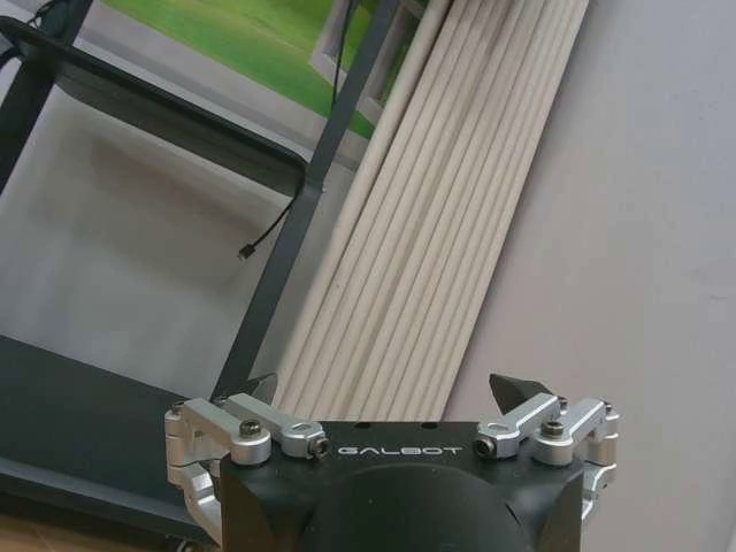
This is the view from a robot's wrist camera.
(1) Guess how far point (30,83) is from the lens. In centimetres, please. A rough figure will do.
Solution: roughly 78 centimetres
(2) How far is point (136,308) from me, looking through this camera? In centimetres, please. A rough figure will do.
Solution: roughly 96 centimetres
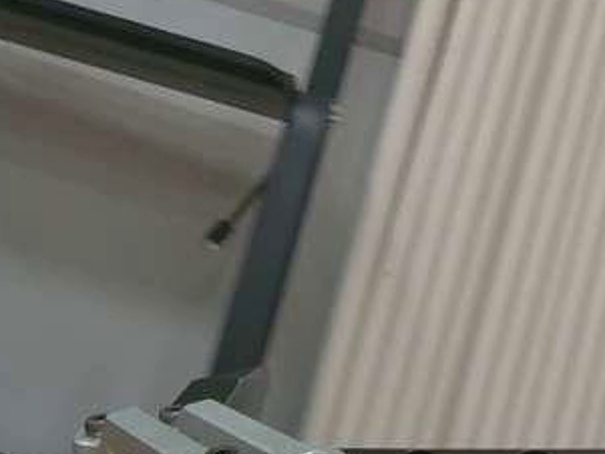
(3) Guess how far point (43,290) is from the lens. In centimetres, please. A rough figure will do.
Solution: roughly 105 centimetres
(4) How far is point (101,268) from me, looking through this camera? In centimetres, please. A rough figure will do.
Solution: roughly 105 centimetres
